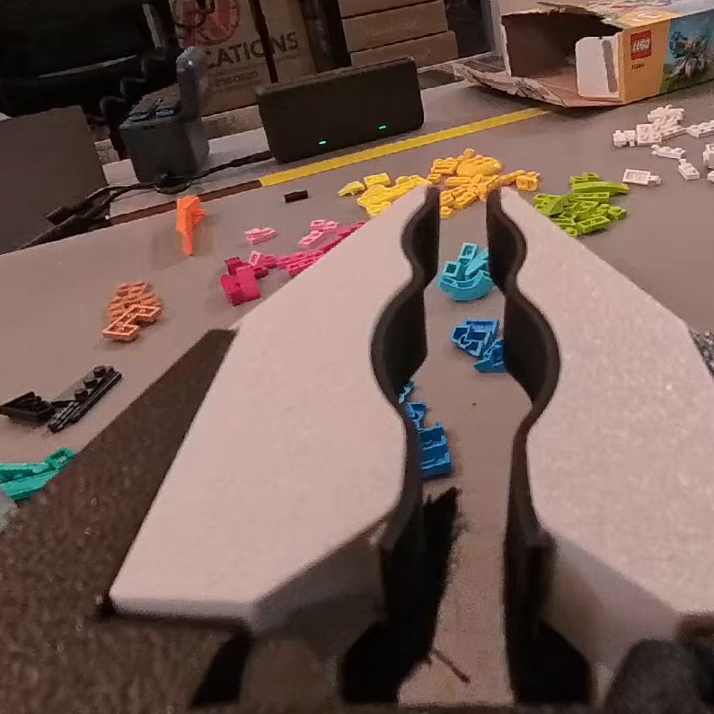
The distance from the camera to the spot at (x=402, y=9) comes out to 3.868 m.
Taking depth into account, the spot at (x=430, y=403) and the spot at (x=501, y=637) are 0.101 m apart.
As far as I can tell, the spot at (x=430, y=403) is 0.274 m from the camera.
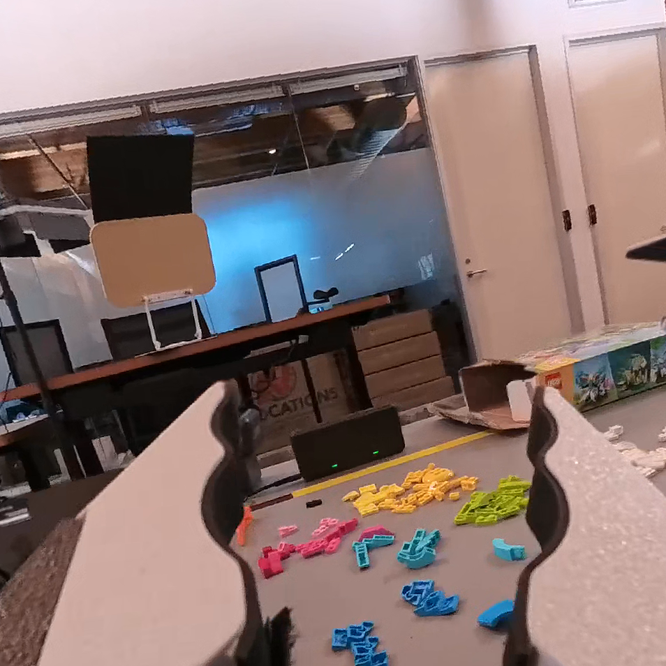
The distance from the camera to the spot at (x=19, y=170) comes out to 4.154 m.
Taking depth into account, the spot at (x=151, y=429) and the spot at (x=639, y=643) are 2.687 m apart.
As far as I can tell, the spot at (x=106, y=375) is 1.755 m from the camera.
